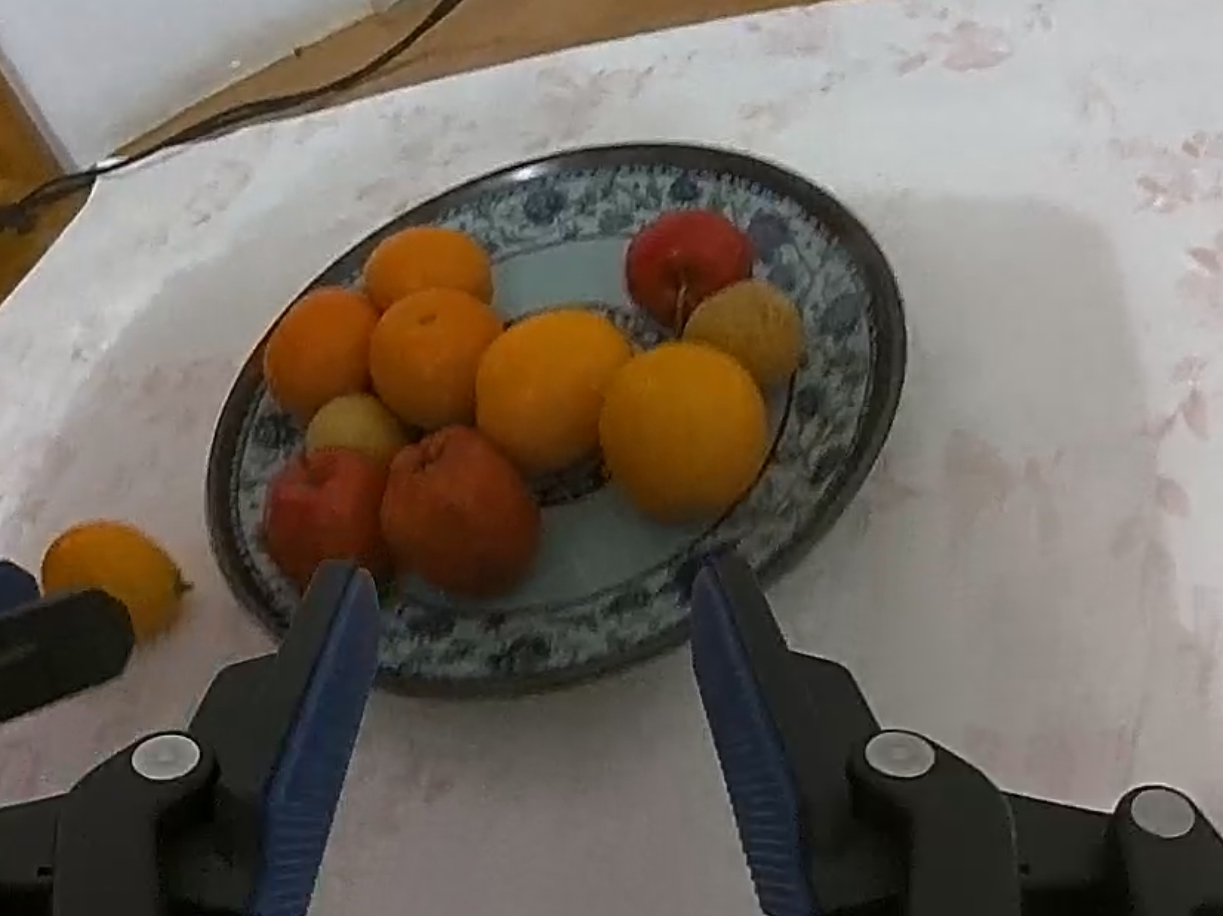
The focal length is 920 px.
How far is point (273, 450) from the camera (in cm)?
23.6
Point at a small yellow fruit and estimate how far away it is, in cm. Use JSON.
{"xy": [105, 554], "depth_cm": 20.4}
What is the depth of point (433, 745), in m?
0.172
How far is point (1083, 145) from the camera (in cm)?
23.2
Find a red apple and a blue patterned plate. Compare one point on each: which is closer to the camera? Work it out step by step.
Red apple: at (689, 253), depth: about 21.0 cm
Blue patterned plate: at (598, 600), depth: about 17.9 cm
Depths: 17.9 < 21.0
Closer to the camera: blue patterned plate
